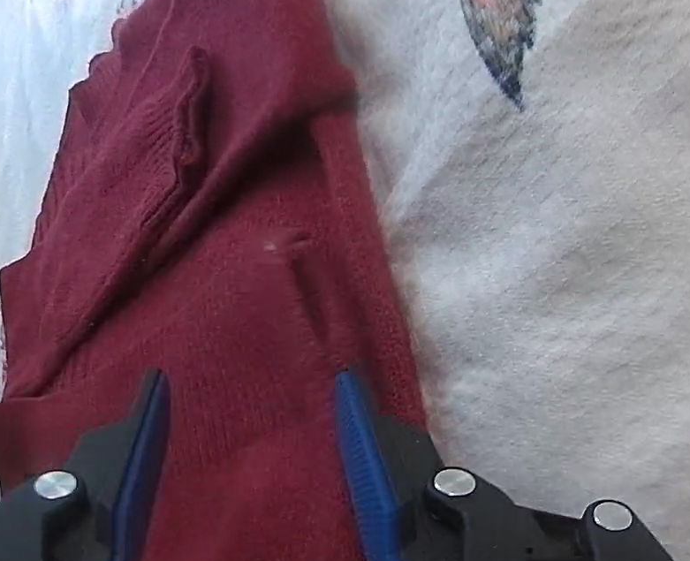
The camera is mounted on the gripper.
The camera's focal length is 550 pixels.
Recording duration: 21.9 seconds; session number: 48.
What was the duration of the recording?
The recording lasted 21.9 seconds.

Would you say the surface at [517, 86] or the folded sleeve near [180, 135] is farther from the camera?
folded sleeve near [180, 135]

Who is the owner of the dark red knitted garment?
The photo does not show who owns the garment, so I cannot tell.

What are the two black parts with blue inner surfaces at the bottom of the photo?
Gripper fingers

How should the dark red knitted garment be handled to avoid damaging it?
Gently, without pulling or snagging the knit

